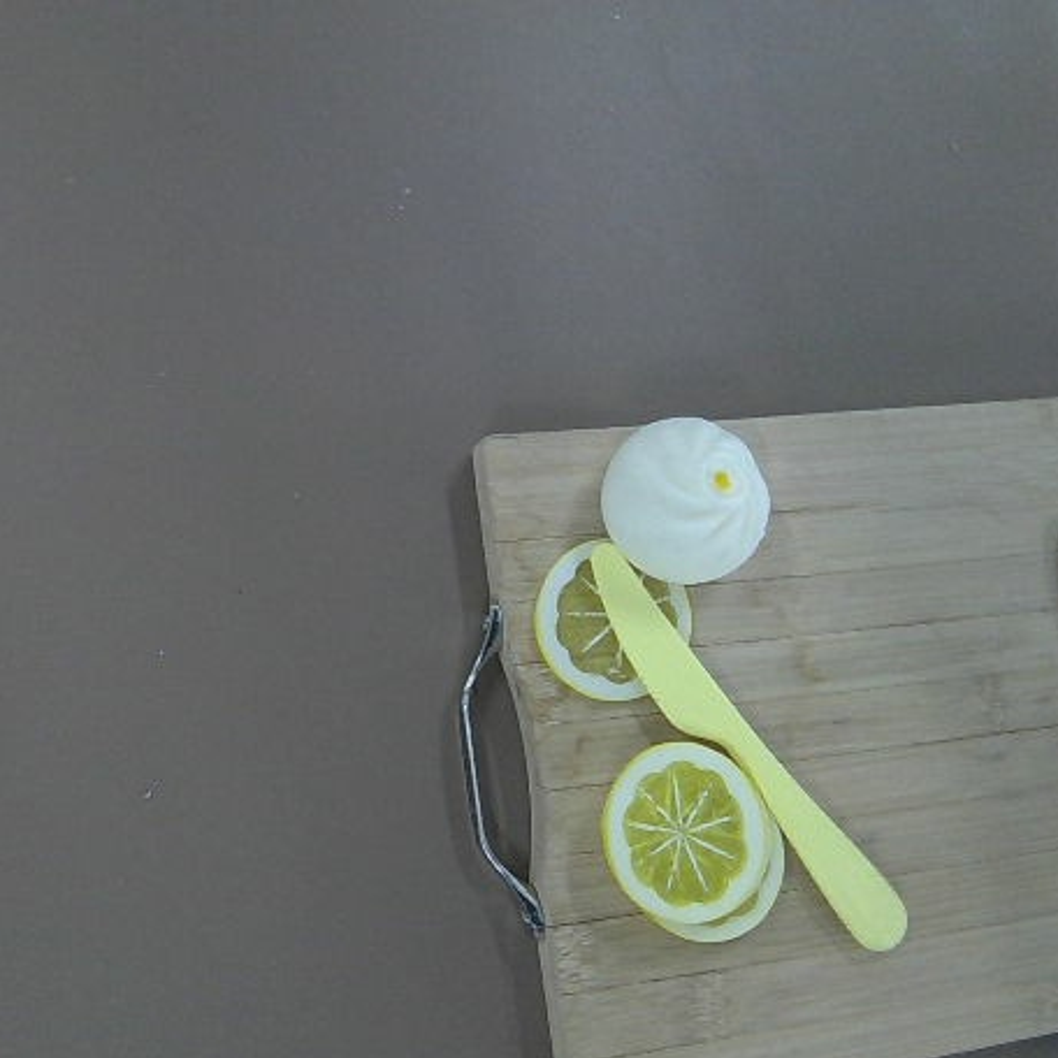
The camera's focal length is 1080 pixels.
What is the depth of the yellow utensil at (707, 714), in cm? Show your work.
Physical size ≈ 16.6 cm
Edges: (594, 574), (895, 945)
Size in the image = sqrt((895 - 594)^2 + (945 - 574)^2) = 478 px
Depth = focal length * physical size / size in the image = 1080 * 16.6 / 478 = 37.5 cm
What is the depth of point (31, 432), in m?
0.383
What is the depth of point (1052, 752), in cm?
41.3
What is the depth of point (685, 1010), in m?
0.367
